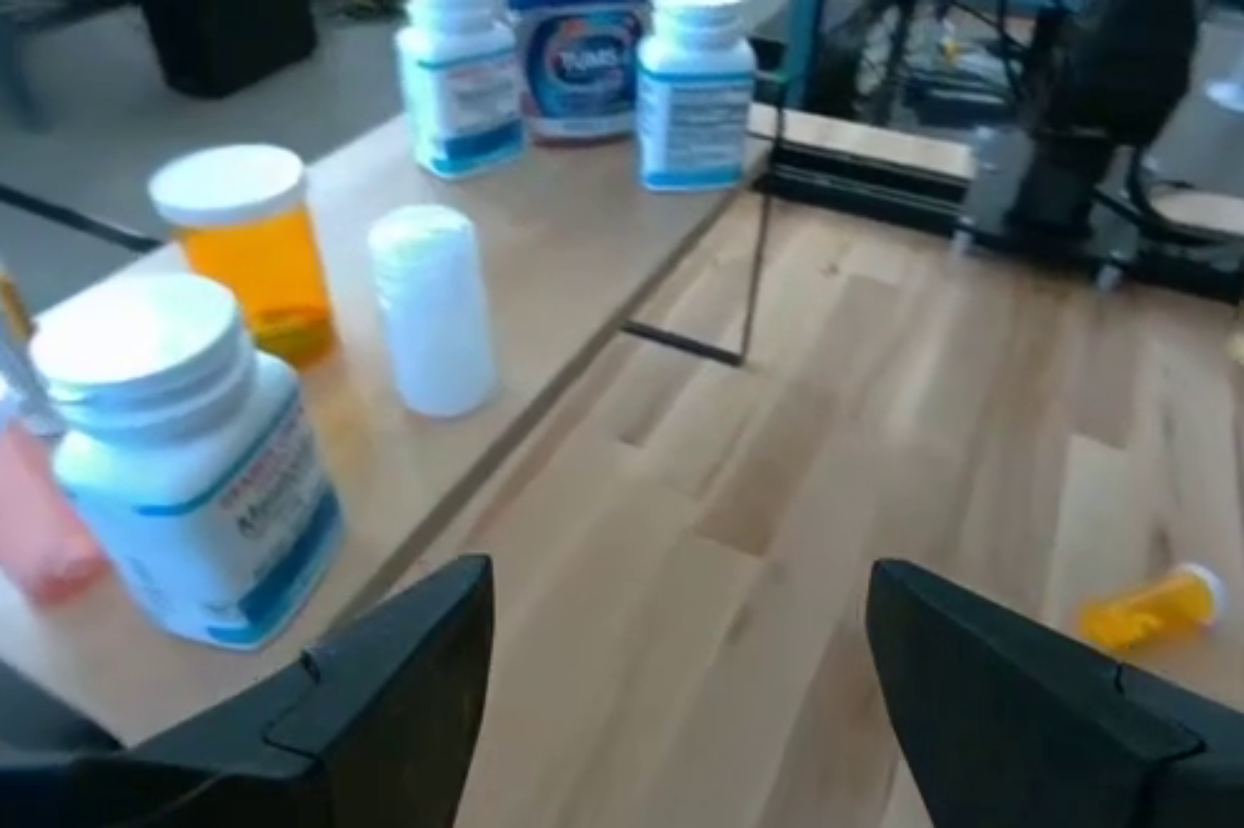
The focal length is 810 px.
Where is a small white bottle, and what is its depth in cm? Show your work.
Pixel: (699, 63)
Endpoints: (639, 95), (752, 95)
Size in pixels = 752 − 639 = 113 px
True size ≈ 5.0 cm
Distance from the camera = focal length × true size ÷ size in pixels = 810 × 5.0 ÷ 113 = 35.8 cm
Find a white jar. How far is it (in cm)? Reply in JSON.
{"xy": [193, 479], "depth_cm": 16.7}
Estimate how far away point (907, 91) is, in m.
2.47
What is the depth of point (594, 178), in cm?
39.1
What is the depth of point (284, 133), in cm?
277.6
